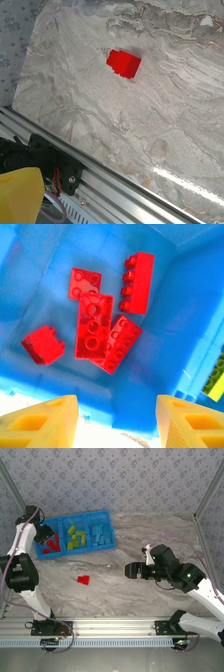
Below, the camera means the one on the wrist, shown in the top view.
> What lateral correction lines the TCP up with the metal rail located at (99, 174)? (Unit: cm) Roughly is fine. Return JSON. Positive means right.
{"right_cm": -8}
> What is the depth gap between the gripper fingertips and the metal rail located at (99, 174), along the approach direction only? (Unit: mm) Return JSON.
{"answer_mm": 263}
